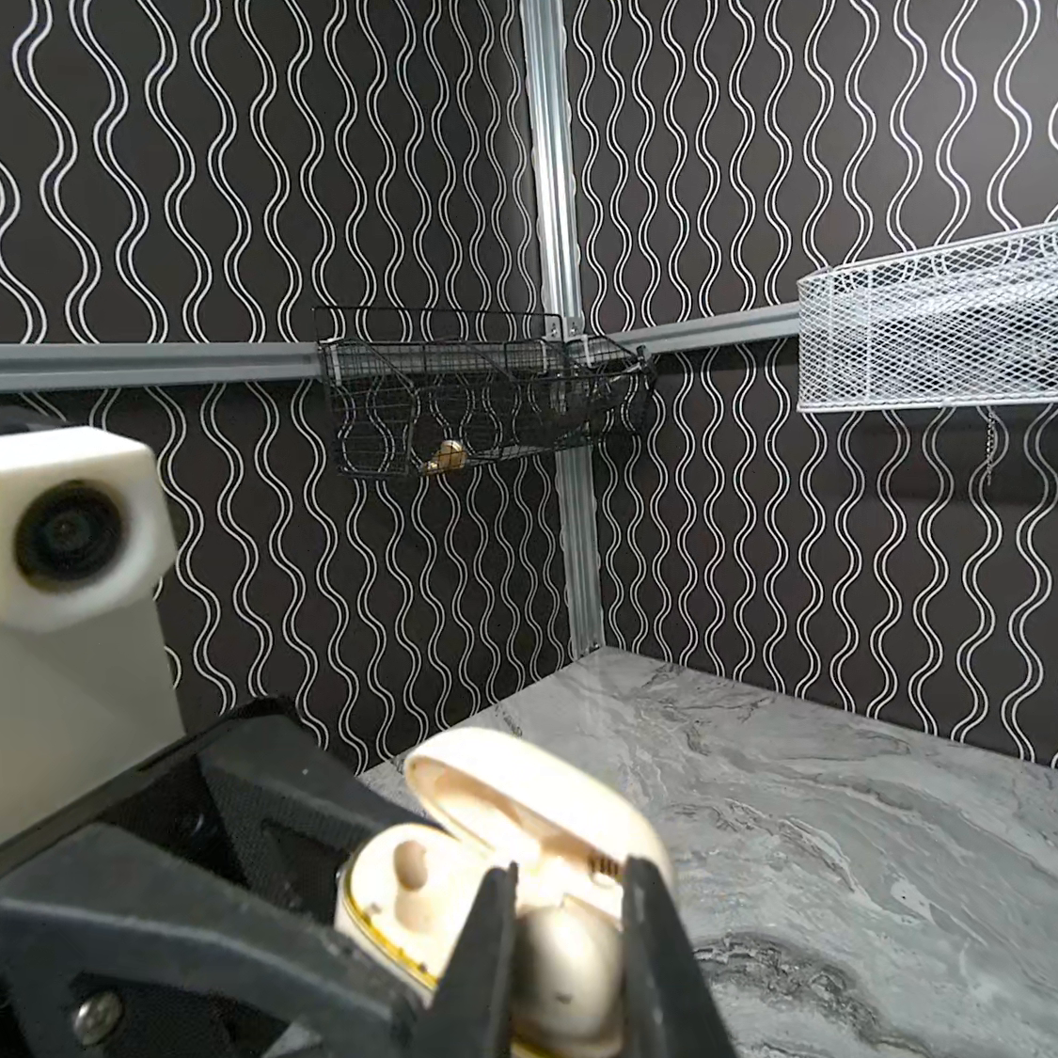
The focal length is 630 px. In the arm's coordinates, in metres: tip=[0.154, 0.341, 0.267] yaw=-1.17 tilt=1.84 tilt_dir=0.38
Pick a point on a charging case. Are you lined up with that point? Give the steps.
Charging case: at (521, 811)
Spot straight below the gripper: (559, 902)
Gap right in the image ~ -0.006 m
Gap up in the image ~ 0.014 m
Image right, in the arm's axes = (cos(yaw), sin(yaw)) = (cos(-1.17), sin(-1.17)) = (0.390, -0.921)
Image up, in the arm's axes = (-sin(yaw), cos(yaw)) = (0.921, 0.390)
Move = gap right * image right + gap up * image up = -0.006 * (0.390, -0.921) + 0.014 * (0.921, 0.390) = (0.011, 0.011) m
Target = tip + move = (0.154, 0.341) + (0.011, 0.011) = (0.165, 0.352) m
Distance to move = sqrt(0.011**2 + 0.011**2) = 0.016 m
Lined up (within 0.02 m)? 0.016 < 0.02, so yes
